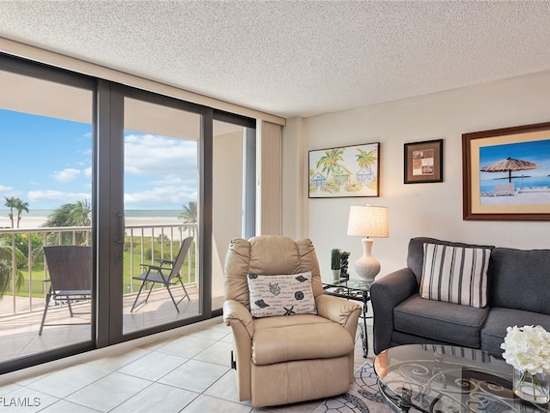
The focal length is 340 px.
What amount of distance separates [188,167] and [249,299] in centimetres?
172

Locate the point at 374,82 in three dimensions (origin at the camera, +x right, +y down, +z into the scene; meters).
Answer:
(0.91, -1.13, 3.07)

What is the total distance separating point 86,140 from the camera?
293cm

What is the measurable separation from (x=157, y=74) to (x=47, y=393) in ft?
8.18

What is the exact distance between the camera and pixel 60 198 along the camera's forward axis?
2.95m

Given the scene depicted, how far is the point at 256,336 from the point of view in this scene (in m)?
2.10

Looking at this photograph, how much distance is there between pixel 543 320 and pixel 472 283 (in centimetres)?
49

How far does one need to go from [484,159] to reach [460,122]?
0.43 meters

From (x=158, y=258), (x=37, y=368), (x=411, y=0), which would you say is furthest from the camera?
(x=158, y=258)

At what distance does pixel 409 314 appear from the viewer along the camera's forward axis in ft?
8.38

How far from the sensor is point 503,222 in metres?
2.94

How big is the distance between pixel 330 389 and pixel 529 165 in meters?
2.42

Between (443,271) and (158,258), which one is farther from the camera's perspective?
(158,258)

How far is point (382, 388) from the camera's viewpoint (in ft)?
5.53

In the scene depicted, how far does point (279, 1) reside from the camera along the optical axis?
6.10ft

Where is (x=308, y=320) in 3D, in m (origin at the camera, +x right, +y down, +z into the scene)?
(0.24, 0.80, 2.38)

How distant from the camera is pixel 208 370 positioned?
2578 millimetres

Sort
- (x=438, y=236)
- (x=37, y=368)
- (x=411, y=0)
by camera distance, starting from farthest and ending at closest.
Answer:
(x=438, y=236) > (x=37, y=368) > (x=411, y=0)

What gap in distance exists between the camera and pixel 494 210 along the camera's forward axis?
2964 millimetres

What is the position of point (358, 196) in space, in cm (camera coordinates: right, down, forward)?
(95, -11, 383)

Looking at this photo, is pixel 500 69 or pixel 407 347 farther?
pixel 500 69

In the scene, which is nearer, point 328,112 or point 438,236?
point 438,236

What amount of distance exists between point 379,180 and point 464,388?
7.69 ft
